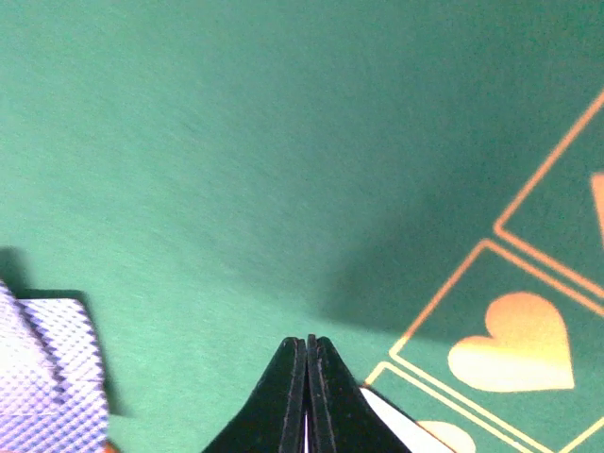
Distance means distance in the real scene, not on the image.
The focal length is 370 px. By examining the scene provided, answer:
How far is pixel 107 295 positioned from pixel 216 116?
0.244ft

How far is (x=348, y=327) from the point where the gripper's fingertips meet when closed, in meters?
0.018

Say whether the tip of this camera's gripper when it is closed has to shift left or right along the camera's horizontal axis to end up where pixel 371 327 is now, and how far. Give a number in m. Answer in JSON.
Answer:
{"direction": "right", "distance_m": 0.019}

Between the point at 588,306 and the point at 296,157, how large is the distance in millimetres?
81

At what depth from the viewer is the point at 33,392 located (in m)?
0.139

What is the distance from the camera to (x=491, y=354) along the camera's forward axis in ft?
0.325

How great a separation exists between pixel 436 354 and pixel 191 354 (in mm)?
79

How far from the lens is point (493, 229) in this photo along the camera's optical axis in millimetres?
90

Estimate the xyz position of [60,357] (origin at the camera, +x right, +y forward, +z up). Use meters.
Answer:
(-0.088, 0.135, -0.048)

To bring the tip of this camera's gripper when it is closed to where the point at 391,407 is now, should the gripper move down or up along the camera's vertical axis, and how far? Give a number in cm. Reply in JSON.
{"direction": "down", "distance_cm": 2.1}

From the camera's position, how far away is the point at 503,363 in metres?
0.099

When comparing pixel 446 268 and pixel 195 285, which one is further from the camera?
pixel 195 285

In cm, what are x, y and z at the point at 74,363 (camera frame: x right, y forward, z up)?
(-8.3, 13.4, -5.1)

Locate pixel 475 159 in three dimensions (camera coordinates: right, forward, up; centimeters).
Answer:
(4.1, 8.6, 1.6)

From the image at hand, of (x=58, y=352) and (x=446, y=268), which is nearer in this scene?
(x=446, y=268)

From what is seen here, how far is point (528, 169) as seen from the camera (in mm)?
84

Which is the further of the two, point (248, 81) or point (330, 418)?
point (248, 81)

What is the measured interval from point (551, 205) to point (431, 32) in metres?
0.048

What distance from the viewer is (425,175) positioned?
0.295 feet

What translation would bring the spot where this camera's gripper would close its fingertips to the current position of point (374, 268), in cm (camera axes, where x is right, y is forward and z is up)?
(1.9, 0.5, 2.3)

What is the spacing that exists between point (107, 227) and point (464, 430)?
0.414 feet

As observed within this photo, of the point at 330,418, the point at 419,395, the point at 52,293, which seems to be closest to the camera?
the point at 330,418

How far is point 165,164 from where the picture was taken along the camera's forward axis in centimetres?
10.6

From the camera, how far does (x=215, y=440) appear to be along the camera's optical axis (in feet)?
0.177

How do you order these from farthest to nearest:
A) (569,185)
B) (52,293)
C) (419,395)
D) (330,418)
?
(52,293) > (419,395) > (569,185) > (330,418)

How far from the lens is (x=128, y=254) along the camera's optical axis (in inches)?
4.66

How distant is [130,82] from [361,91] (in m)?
0.064
